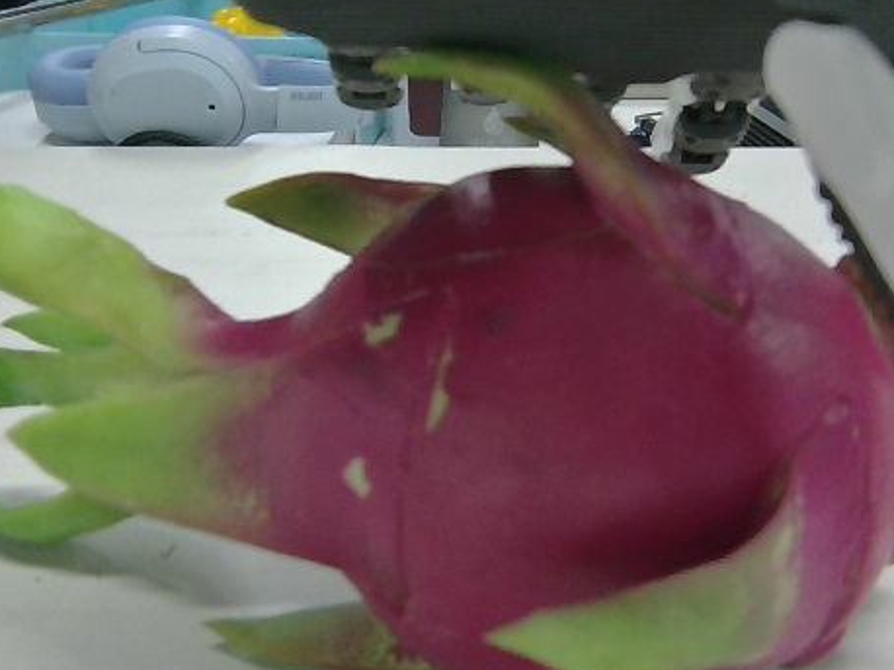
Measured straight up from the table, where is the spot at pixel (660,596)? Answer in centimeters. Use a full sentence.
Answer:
Measured up from the table, the spot at pixel (660,596) is at 5.5cm.
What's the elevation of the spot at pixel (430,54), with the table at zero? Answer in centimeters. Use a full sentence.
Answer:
Measured up from the table, the spot at pixel (430,54) is at 13.0cm.
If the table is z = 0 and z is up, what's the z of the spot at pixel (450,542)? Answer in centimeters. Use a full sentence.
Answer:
The spot at pixel (450,542) is 5.1cm above the table.
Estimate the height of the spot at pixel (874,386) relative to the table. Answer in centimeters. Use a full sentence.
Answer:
Measured up from the table, the spot at pixel (874,386) is at 6.8cm.
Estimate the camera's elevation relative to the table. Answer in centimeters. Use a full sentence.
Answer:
The lens's height over the table is 15.3cm.
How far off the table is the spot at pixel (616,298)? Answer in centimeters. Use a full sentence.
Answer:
The spot at pixel (616,298) is 8.5cm above the table.
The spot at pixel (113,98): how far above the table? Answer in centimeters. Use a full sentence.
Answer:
The spot at pixel (113,98) is 2.6cm above the table.
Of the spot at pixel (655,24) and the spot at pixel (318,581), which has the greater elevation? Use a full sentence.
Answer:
The one that's higher is the spot at pixel (655,24).
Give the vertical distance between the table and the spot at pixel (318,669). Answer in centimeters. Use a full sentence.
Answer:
Relative to the table, the height of the spot at pixel (318,669) is 0.0cm.
